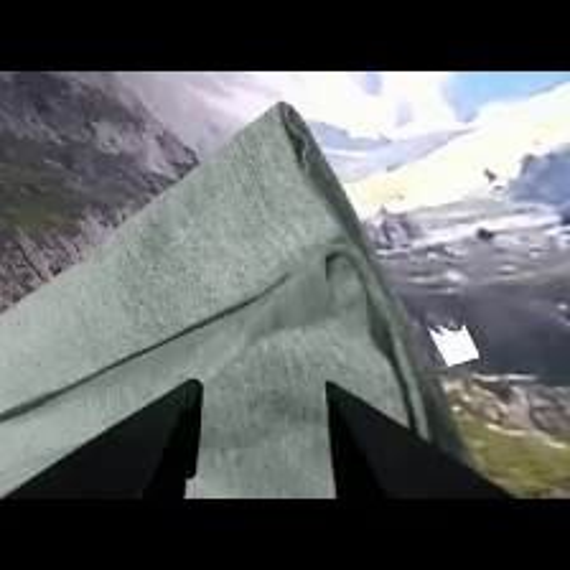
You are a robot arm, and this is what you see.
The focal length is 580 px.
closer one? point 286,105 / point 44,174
point 286,105
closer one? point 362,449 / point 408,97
point 362,449
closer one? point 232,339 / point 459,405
point 459,405
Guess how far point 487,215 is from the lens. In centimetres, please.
19.2
